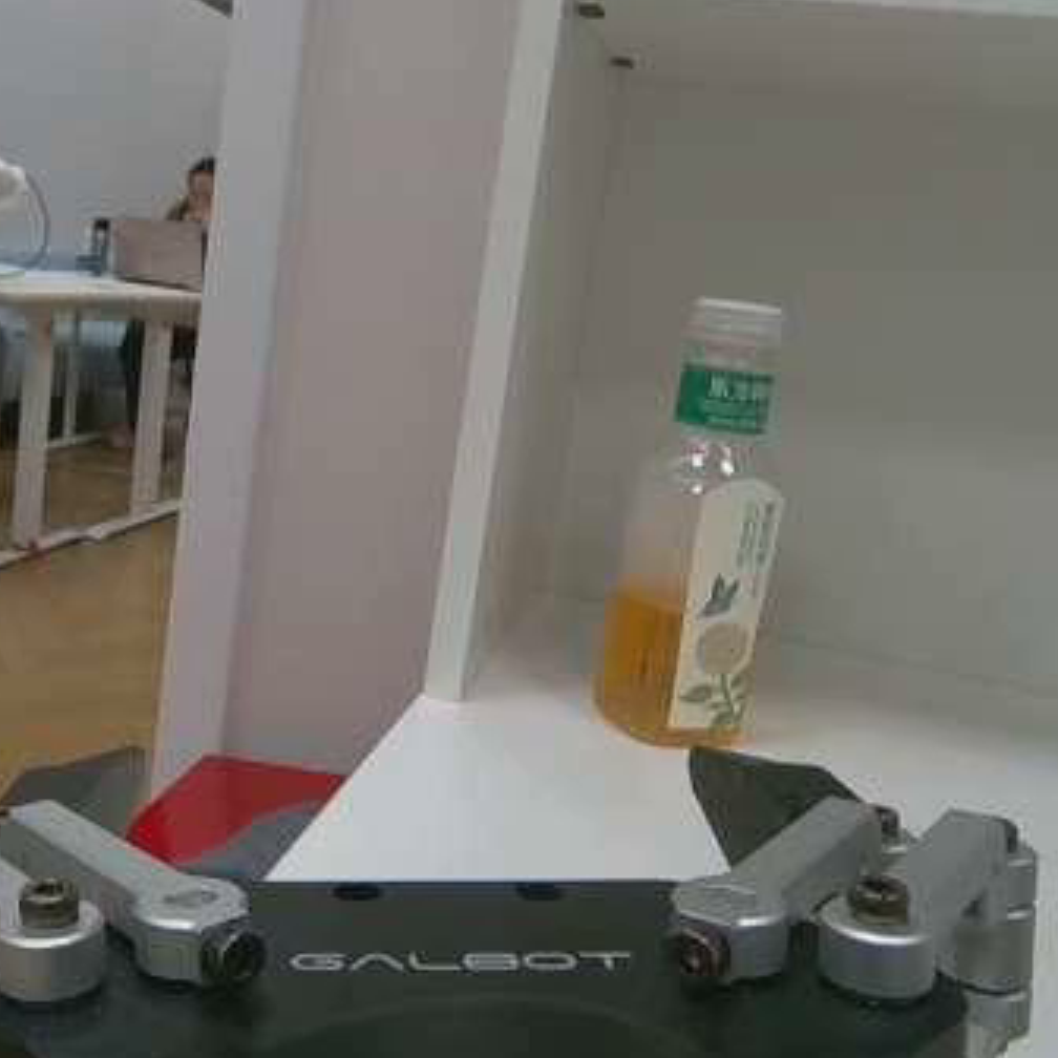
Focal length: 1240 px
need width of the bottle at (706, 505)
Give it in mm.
64 mm
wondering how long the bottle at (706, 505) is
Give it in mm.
201 mm
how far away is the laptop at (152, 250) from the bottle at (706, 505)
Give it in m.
4.076 m
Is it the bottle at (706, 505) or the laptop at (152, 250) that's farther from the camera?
The laptop
